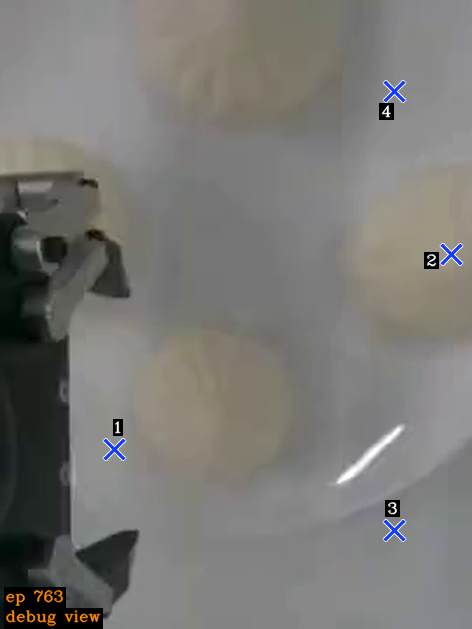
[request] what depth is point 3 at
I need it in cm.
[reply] 32.6
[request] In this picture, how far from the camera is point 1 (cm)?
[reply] 30.7
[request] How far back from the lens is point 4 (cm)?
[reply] 26.3
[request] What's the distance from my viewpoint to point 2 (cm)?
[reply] 27.7
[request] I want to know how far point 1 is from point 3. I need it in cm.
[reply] 17.2
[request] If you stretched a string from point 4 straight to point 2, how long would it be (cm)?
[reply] 7.8
